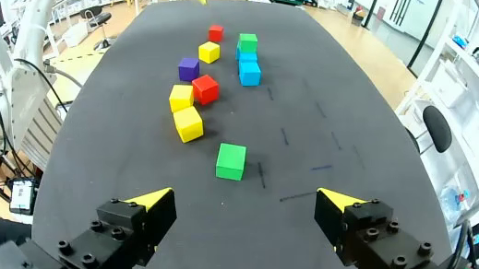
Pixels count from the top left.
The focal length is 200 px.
How far from the purple cube seen at (189, 64) is the yellow cube seen at (187, 120)?
Answer: The direct distance between the yellow cube seen at (187, 120) and the purple cube seen at (189, 64) works out to 12.5 centimetres.
Planning a pinch grasp on the green cube seen at (231, 157): how wide is it?
Answer: The true width of the green cube seen at (231, 157) is 3.0 centimetres.
Confirm or deny: the yellow cube seen at (187, 120) is wider than 7 centimetres. (Y/N)
Answer: N
Report the depth value at the yellow cube seen at (187, 120).
Answer: The photo places the yellow cube seen at (187, 120) at a depth of 23.4 centimetres.
For the purple cube seen at (189, 64) and the green cube seen at (231, 157), which is farther from the camera?
Answer: Of the purple cube seen at (189, 64) and the green cube seen at (231, 157), the one with the larger depth is the purple cube.
Range to the red plastic cube seen at (206, 88)?
Answer: The red plastic cube seen at (206, 88) is at a depth of 27.7 centimetres.
